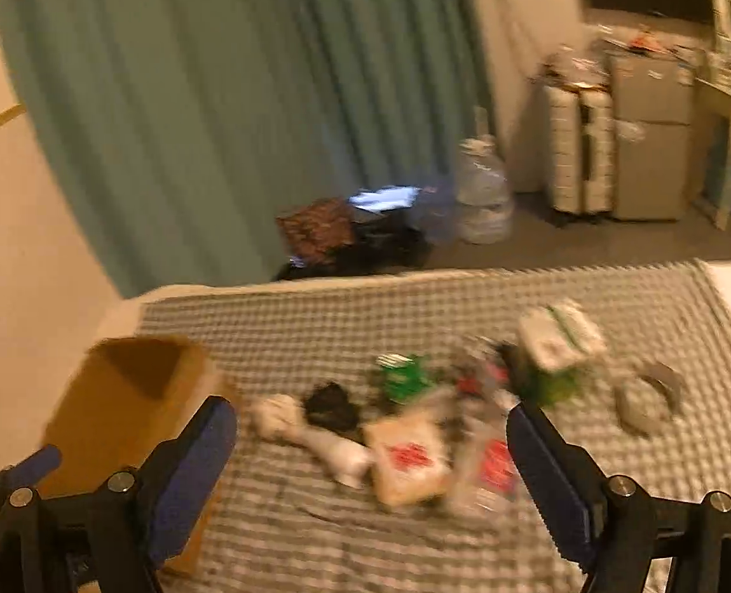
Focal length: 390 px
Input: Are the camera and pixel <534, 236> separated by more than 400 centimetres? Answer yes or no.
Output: No.
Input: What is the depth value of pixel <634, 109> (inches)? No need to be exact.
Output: ~47 inches.
